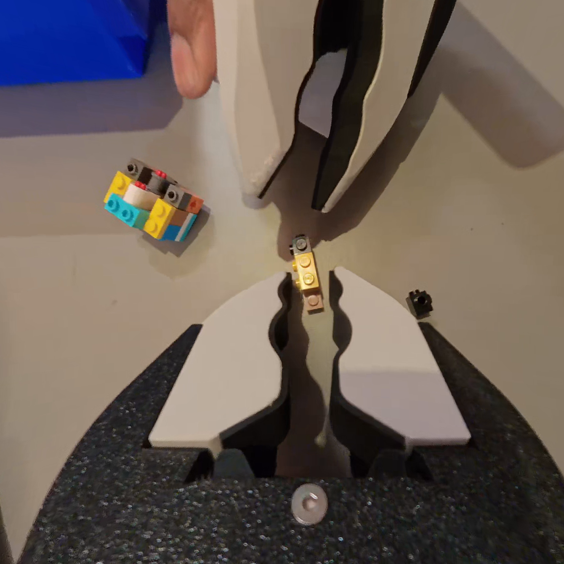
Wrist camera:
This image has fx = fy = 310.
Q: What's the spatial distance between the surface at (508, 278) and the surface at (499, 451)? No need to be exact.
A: About 11cm.
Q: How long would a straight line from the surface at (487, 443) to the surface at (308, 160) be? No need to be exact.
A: About 15cm.
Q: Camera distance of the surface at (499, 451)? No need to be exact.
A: About 6cm.
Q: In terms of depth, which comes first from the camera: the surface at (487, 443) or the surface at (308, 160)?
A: The surface at (487, 443).
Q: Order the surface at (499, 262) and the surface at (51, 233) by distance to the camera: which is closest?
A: The surface at (499, 262).
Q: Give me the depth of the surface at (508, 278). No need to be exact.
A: About 13cm.
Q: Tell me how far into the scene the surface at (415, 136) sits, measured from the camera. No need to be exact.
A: About 16cm.
